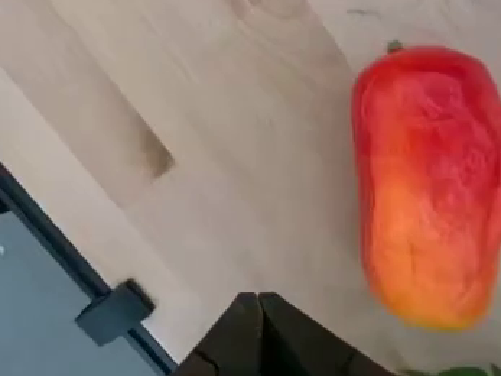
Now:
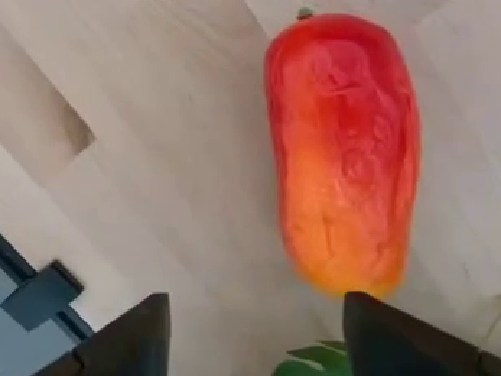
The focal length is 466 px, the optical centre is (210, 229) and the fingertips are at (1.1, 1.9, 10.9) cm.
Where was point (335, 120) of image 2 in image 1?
[427, 151]
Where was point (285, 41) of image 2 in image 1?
[375, 73]
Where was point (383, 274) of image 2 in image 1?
[470, 305]
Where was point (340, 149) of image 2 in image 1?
[430, 180]
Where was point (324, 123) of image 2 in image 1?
[415, 154]
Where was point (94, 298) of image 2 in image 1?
[165, 317]
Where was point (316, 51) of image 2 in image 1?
[409, 83]
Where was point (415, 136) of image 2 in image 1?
out of view
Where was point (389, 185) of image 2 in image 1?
[480, 217]
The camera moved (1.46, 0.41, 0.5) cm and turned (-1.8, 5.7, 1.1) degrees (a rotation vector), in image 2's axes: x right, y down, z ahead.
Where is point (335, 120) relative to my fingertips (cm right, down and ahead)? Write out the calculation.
In image 1: (427, 151)
Lens distortion: small
With the camera's turn undone = (427, 151) rotated by (1.8, -5.7, -1.1) degrees = (372, 136)
Parallax in x = 372 - 335 = 37 px
Pixels from centre = 372 - 210 = 162 px
Depth = (focal length * move right - pixels from centre * move ahead) / parallax = (466 * 1.46 - 162 * 0.5) / 37 = (680.36 - 81) / 37 = 599.36 / 37 = 16.2 cm
Right of the camera = (x - centre x) * depth / focal length = (335 - 210) * 16.2 / 466 = 4.3 cm
Down from the camera = (y - centre y) * depth / focal length = (120 - 229) * 16.2 / 466 = -3.8 cm
From the fingertips = (right, down, depth) - fingertips = (4.3, -3.8, 16.2) - (1.1, 1.9, 10.9) = (3.2, -5.7, 5.3) cm
Would closing now pinch that exact spot? no
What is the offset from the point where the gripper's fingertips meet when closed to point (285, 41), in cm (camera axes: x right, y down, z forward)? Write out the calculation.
In image 1: (375, 73)
Lens distortion: small
With the camera's turn undone = (375, 73) rotated by (1.8, -5.7, -1.1) degrees = (323, 59)
Parallax in x = 323 - 285 = 38 px
Pixels from centre = 323 - 210 = 113 px
Depth = (focal length * move right - pixels from centre * move ahead) / parallax = (466 * 1.46 - 113 * 0.5) / 38 = (680.36 - 56.5) / 38 = 623.86 / 38 = 16.4 cm
Right of the camera = (x - centre x) * depth / focal length = (285 - 210) * 16.4 / 466 = 2.6 cm
Down from the camera = (y - centre y) * depth / focal length = (41 - 229) * 16.4 / 466 = -6.6 cm
From the fingertips = (right, down, depth) - fingertips = (2.6, -6.6, 16.4) - (1.1, 1.9, 10.9) = (1.5, -8.5, 5.5) cm
Would closing now pinch that exact spot? no
